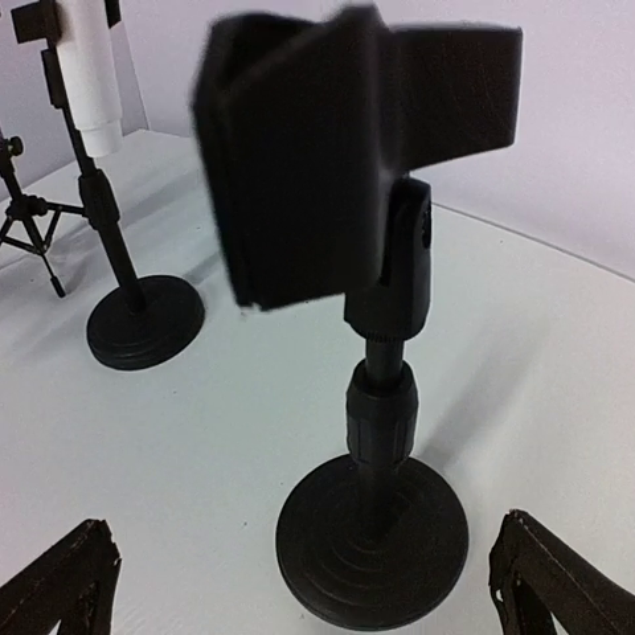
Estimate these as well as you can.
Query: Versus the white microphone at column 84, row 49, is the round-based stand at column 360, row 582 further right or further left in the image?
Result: Right
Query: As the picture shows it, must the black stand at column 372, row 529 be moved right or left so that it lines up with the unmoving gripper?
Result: Left
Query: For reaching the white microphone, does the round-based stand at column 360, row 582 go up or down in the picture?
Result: Up
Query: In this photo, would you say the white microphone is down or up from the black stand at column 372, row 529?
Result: Up
